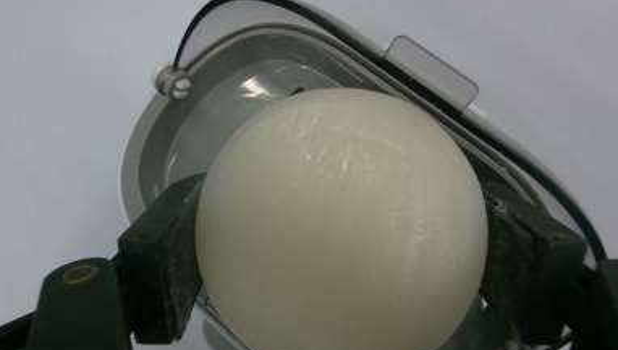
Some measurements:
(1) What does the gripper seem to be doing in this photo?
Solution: Holding a round object over a grey container
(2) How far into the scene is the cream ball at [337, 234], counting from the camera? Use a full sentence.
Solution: The cream ball at [337, 234] appears at a camera distance of 7.1 cm.
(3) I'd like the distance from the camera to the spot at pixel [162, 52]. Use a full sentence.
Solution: Seen from the camera, the spot at pixel [162, 52] lies at a depth of 16.2 cm.
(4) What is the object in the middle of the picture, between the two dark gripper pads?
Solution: It is a smooth, cream-coloured round object that looks like a ball.
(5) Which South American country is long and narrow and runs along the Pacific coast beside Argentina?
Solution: Chile
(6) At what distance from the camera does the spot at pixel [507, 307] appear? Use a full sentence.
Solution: Along the camera's viewing axis, the spot at pixel [507, 307] is 7.5 cm out.
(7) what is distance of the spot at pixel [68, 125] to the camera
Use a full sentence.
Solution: In camera coordinates, the spot at pixel [68, 125] has a depth of 16.2 cm.
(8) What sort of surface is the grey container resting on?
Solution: A plain, pale surface
